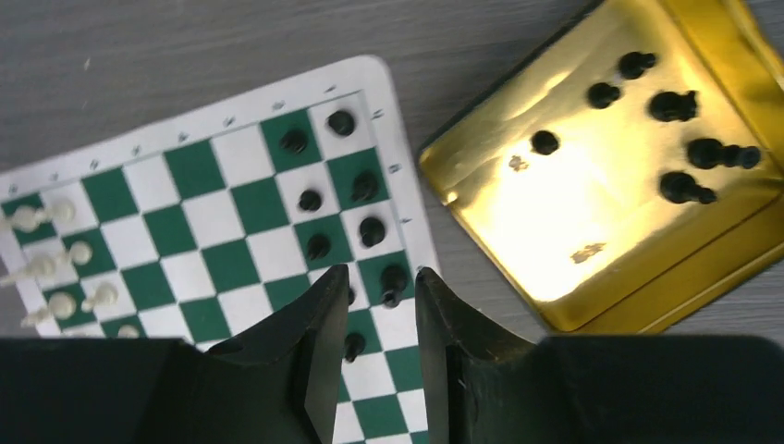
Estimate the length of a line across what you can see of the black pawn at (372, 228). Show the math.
True size ~ 2.1 cm
Edge pixels: (372, 216), (372, 246)
Size in the image = 246 - 216 = 30 px
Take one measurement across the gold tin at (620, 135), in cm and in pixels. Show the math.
True size ~ 17.6 cm
Edge pixels: (544, 45), (743, 281)
Size in the image = sqrt((743 - 544)**2 + (281 - 45)**2) = 309 px
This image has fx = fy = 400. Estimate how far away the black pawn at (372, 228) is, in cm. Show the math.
Depth = focal length * true size / size in the image = 400 * 2.1 / 30 = 28.0 cm
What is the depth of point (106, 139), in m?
0.286
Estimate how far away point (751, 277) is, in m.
0.216
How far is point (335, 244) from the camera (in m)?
0.288
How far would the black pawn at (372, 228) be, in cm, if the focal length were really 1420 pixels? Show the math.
Depth = focal length * true size / size in the image = 1420 * 2.1 / 30 = 99.4 cm
